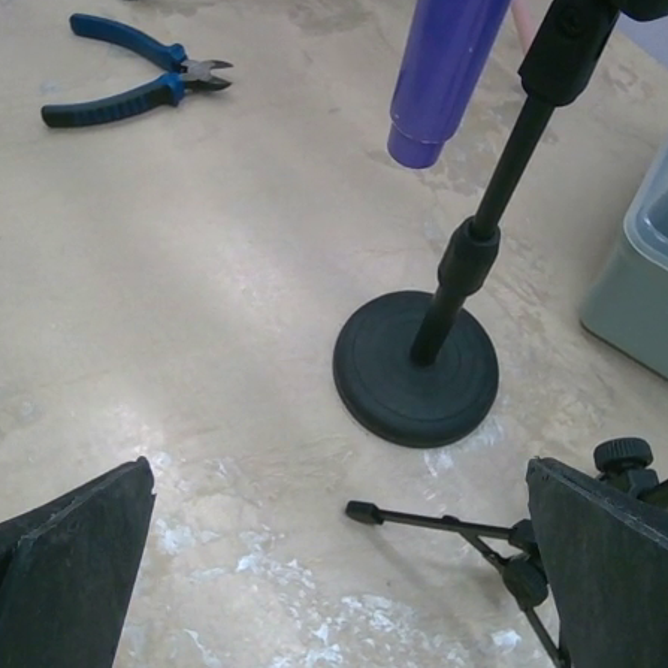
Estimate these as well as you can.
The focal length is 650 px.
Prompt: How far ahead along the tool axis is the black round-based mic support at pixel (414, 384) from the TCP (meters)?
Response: ~0.193 meters.

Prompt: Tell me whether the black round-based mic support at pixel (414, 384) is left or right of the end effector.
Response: Right.

